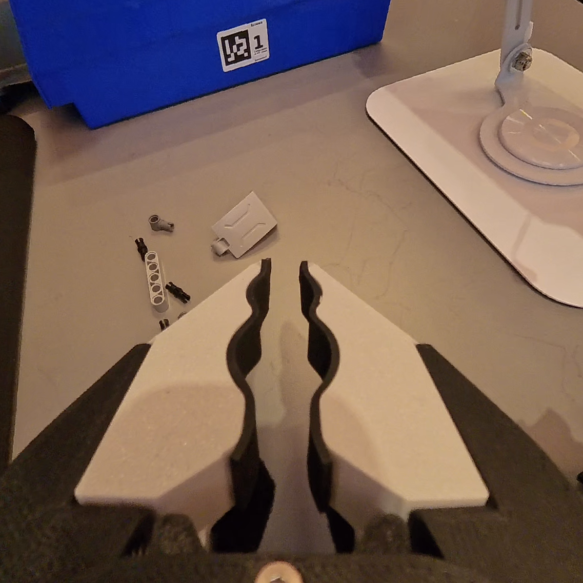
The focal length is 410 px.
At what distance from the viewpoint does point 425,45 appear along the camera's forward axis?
374mm

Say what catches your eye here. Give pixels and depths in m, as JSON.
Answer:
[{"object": "grey table", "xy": [351, 184], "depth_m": 0.280}, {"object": "white beam", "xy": [156, 280], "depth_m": 0.239}, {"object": "flat grey panel", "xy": [244, 224], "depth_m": 0.244}, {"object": "grey connector", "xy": [159, 223], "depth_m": 0.260}, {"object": "bin", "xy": [164, 25], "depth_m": 0.291}]

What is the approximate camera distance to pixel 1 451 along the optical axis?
0.184 metres

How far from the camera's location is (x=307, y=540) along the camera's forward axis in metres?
0.165

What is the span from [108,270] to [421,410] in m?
0.221

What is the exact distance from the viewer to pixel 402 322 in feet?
0.719

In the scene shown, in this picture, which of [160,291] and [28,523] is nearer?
[28,523]

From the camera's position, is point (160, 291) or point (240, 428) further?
point (160, 291)

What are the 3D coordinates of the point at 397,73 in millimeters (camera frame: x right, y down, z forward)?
(88, -181, 352)

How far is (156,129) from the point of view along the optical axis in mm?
326

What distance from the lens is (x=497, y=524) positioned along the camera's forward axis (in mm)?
60

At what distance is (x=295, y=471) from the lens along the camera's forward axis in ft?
0.589

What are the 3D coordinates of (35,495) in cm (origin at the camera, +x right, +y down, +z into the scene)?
(-3.9, 3.1, 6.1)

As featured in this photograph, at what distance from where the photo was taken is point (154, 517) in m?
0.060

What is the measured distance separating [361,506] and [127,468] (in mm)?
39

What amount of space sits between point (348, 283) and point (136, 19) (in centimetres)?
22.7

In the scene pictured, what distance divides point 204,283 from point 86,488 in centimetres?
18.2
